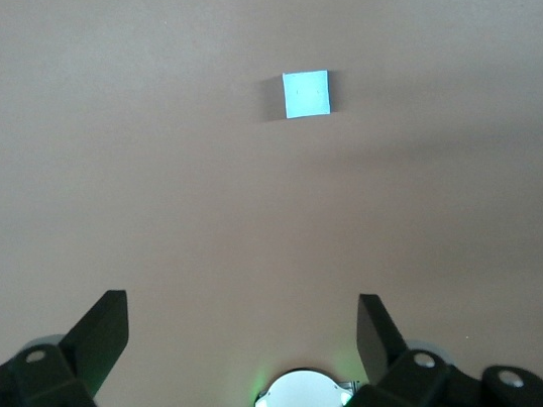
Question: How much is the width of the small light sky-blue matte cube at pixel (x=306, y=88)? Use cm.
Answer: 5.9 cm or so.

